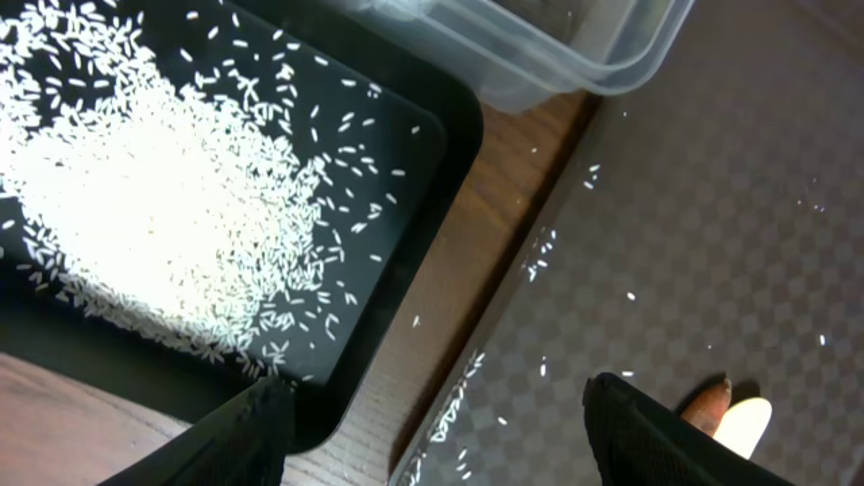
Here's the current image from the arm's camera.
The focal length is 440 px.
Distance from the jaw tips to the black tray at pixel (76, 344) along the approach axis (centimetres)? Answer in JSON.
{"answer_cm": 8.5}

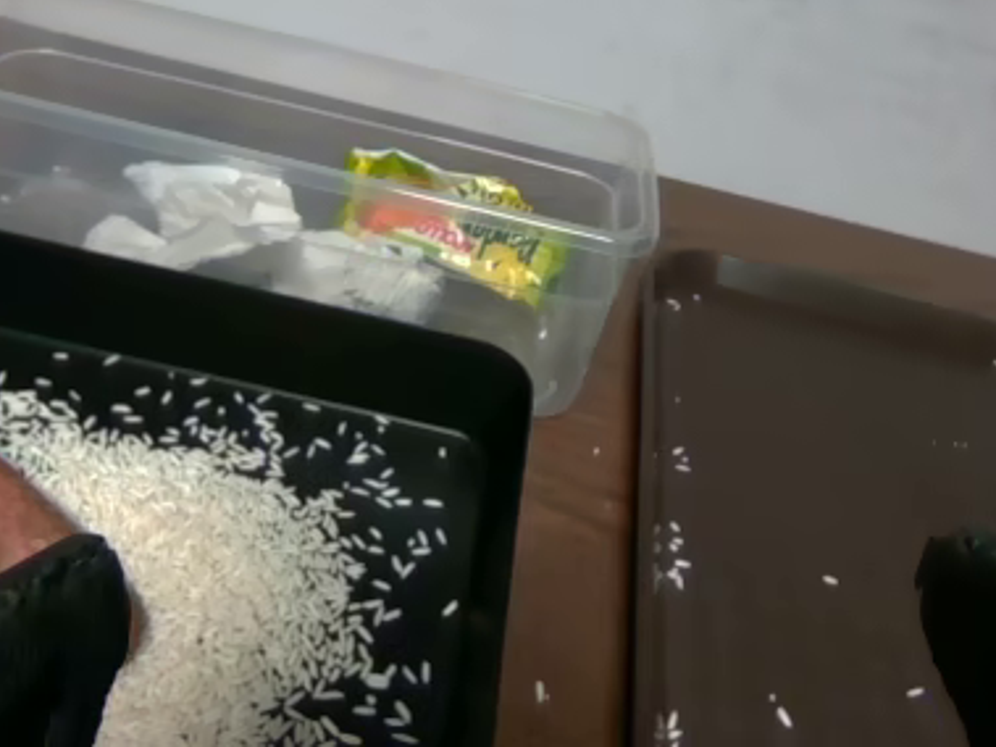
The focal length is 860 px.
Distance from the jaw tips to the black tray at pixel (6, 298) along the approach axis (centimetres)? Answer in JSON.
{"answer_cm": 22.6}

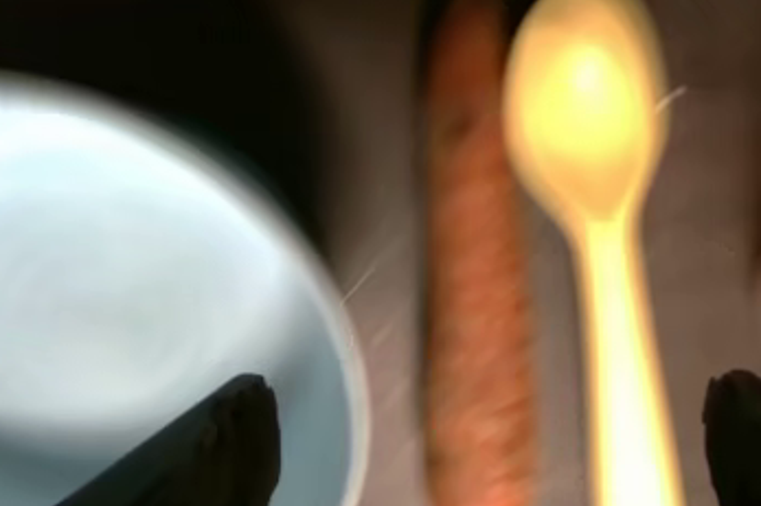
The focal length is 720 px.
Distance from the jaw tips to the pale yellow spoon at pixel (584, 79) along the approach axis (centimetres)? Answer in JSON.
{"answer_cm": 7.2}

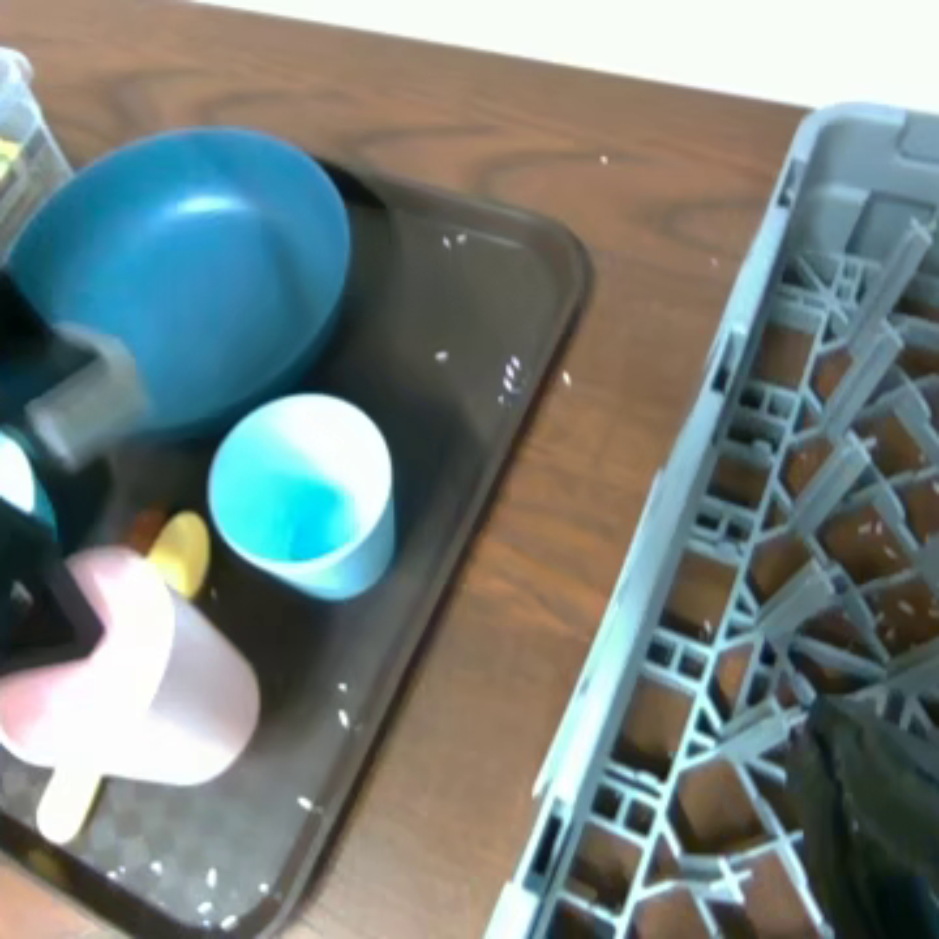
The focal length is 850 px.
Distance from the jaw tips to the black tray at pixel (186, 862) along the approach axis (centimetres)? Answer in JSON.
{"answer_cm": 19.1}

